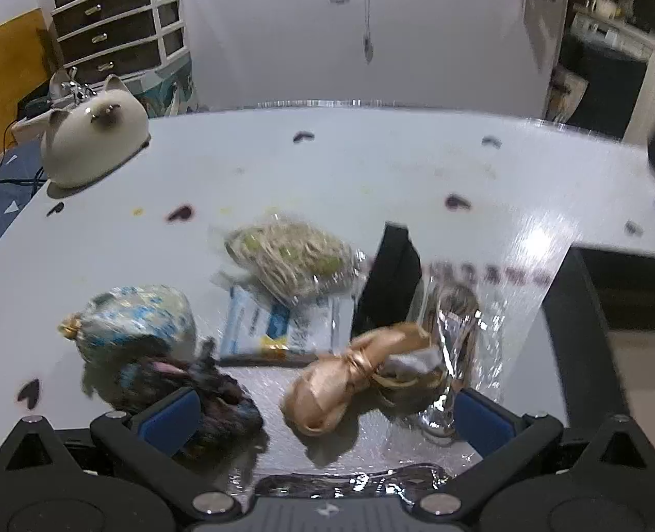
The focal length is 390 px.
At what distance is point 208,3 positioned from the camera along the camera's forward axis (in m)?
0.926

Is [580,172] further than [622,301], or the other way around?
[580,172]

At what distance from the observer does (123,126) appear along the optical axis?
46.7 centimetres

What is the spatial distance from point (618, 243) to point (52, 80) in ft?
4.914

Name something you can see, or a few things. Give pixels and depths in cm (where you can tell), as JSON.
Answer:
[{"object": "white table", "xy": [379, 168], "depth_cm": 43.3}, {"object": "open black box", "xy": [653, 353], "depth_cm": 23.9}, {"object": "dark fuzzy scrunchie", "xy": [204, 400]}, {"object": "peach satin bow", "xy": [354, 379], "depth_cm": 22.3}, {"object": "blue-white patterned pouch", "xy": [137, 322], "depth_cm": 23.2}]

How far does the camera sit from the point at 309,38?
1007 millimetres

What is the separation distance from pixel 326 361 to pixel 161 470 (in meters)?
0.166

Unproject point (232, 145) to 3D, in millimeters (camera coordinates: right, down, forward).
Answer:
(-127, -165, 494)

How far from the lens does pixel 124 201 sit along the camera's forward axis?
16.59 inches

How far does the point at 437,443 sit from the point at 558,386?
0.346 ft

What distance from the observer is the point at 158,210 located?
402 mm

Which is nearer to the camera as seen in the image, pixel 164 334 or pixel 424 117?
pixel 164 334

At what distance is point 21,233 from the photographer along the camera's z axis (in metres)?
0.405

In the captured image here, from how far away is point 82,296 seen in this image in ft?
1.034

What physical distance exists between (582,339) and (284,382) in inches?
8.11

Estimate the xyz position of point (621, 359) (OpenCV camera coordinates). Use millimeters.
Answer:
(241, 70, 240)

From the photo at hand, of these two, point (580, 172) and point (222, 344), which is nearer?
point (222, 344)

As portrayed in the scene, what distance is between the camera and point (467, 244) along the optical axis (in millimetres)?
341
